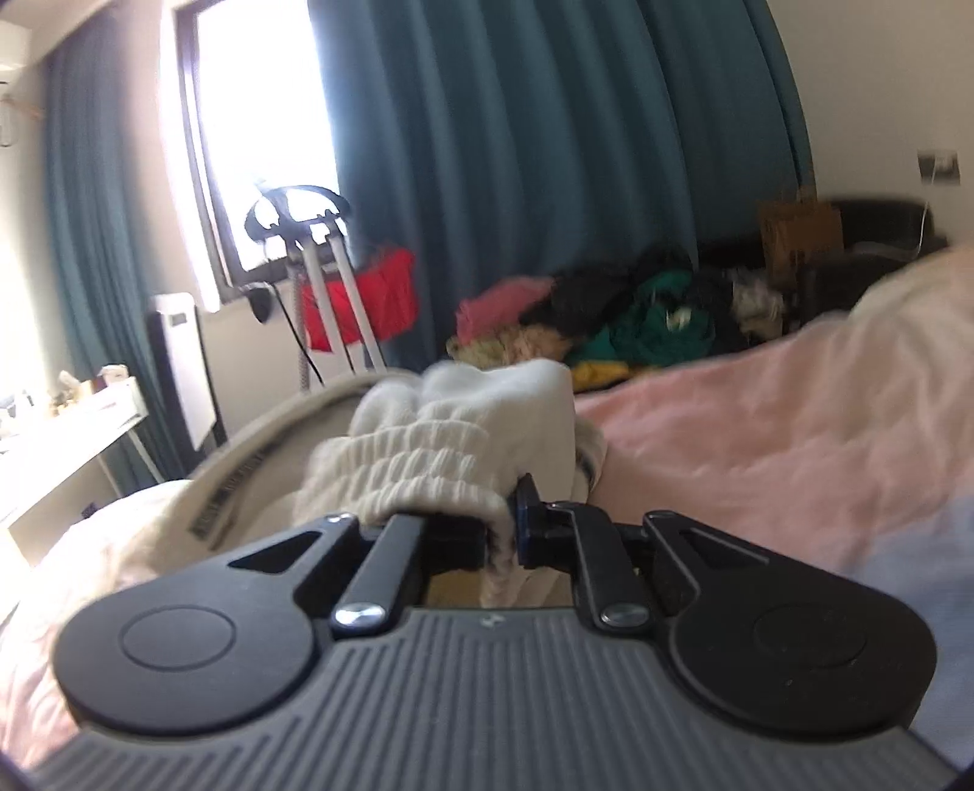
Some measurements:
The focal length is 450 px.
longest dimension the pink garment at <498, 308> roughly 31.3 centimeters
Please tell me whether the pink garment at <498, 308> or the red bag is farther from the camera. the pink garment
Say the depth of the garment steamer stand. roughly 87.1 centimeters
